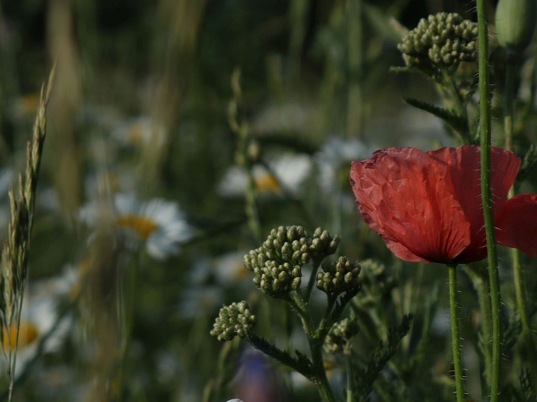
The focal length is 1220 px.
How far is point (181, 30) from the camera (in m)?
0.238
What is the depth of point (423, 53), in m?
0.329
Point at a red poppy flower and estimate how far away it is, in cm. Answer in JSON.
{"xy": [449, 205], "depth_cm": 29.2}
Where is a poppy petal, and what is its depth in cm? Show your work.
Pixel: (410, 205)
Opposite edges: (368, 158), (458, 255)
Apparent size = √((458 - 368)² + (255 - 158)²) = 132 px
True size ≈ 3.2 cm
Distance = focal length × true size / apparent size = 1220 × 3.2 / 132 = 29.6 cm
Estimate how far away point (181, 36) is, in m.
0.239
